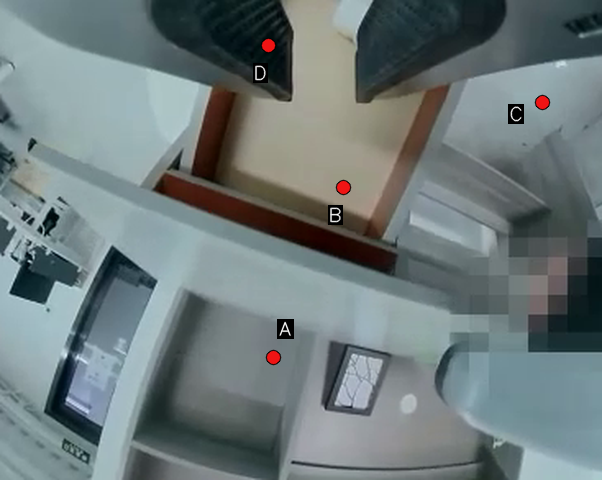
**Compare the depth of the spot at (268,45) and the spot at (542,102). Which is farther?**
The farther one is the spot at (542,102).

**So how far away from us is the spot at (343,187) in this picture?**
Somewhere near 24.8 cm.

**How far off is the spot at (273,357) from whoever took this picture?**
Close to 52.8 cm.

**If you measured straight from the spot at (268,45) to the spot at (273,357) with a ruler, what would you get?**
Somewhere around 56.3 cm.

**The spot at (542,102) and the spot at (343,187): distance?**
About 83.0 cm apart.

